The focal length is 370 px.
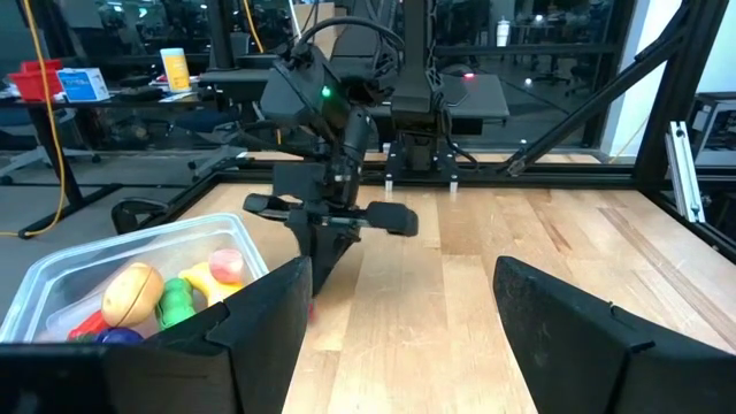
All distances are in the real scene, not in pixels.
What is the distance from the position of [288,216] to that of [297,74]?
0.15 metres

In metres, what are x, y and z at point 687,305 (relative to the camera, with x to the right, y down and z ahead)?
(0.308, 0.092, 0.359)

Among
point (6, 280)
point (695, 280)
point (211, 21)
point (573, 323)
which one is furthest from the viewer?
point (6, 280)

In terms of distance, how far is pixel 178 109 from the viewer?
1734 millimetres

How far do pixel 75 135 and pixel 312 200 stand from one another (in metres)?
4.06

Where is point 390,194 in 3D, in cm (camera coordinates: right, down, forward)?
(3.0, -2.6, 60.3)

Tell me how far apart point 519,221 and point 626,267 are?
139mm

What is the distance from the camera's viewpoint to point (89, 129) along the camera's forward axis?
3.41 m

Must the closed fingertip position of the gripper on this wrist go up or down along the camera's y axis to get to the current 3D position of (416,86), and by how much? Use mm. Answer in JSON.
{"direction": "up", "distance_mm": 154}

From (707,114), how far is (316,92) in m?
3.49

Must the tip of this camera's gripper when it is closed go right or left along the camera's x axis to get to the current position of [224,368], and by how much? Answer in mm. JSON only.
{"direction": "left", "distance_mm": 33}

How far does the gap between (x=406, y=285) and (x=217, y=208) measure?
335 mm

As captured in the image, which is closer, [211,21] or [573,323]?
[573,323]

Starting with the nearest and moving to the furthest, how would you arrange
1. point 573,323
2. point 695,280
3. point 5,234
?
1. point 573,323
2. point 695,280
3. point 5,234

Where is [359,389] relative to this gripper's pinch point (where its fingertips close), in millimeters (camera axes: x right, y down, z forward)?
(-19, 118, 175)

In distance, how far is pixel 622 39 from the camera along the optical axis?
9.615ft

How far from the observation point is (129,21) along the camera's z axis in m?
3.07

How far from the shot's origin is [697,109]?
108.96 inches

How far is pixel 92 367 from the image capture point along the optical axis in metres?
0.04

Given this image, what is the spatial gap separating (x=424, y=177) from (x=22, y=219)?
2.85 m

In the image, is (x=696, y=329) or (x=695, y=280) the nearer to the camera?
(x=696, y=329)

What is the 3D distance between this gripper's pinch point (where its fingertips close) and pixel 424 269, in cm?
31.9

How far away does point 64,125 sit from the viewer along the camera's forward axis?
3261mm

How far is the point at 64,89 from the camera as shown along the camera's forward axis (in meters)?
1.77

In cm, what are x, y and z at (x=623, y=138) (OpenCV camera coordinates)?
(206.8, -59.2, 302.4)

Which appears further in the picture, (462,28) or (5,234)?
(462,28)

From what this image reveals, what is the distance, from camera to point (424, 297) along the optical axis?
38.1 centimetres
